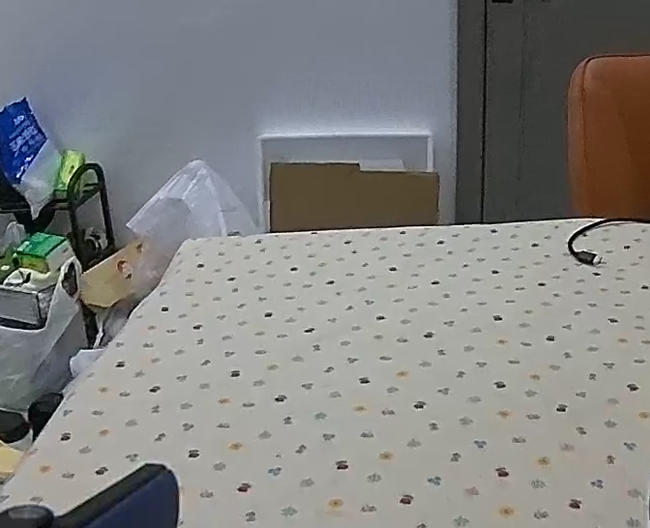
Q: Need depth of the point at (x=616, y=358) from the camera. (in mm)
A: approx. 471 mm
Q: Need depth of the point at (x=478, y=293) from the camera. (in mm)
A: approx. 580 mm
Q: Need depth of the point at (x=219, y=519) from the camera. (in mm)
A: approx. 362 mm
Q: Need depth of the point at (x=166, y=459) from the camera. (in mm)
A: approx. 409 mm
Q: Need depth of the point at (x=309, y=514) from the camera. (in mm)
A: approx. 361 mm
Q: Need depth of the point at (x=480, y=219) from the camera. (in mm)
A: approx. 1951 mm
